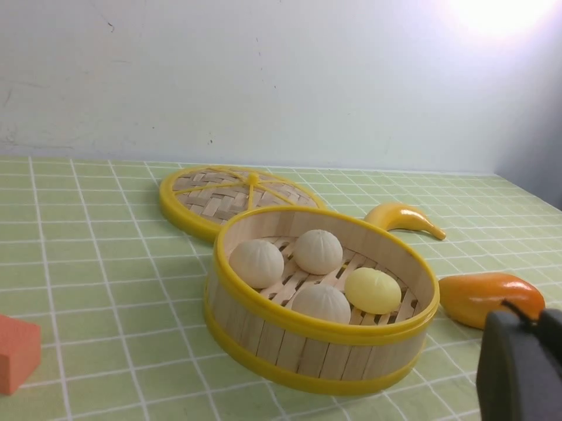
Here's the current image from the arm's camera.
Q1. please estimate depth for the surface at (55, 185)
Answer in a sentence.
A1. The distance between the camera and the surface at (55, 185) comes out to 25.1 in.

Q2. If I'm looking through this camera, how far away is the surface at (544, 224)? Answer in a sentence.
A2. The surface at (544, 224) lies at roughly 35.7 in from the camera.

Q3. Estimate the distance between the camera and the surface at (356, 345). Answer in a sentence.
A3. The surface at (356, 345) sits 16.0 in from the camera.

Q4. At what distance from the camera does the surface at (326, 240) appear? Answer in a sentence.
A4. From where the picture was taken, the surface at (326, 240) is about 20.8 in away.

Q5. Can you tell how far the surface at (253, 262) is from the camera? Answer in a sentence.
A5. From the lens, the surface at (253, 262) is about 18.8 in away.

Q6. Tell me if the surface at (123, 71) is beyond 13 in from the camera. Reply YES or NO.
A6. YES

